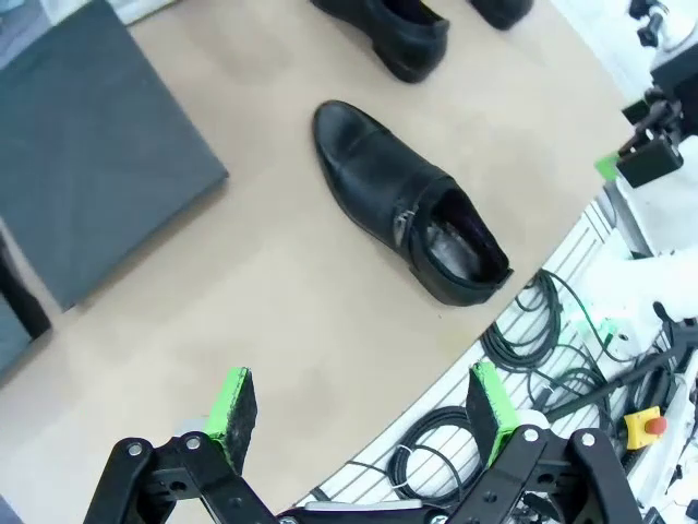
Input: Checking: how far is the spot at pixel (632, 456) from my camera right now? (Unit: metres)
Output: 0.607 m
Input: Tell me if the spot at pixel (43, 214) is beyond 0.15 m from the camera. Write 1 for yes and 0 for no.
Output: 1
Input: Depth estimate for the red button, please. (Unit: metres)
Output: 0.541 m
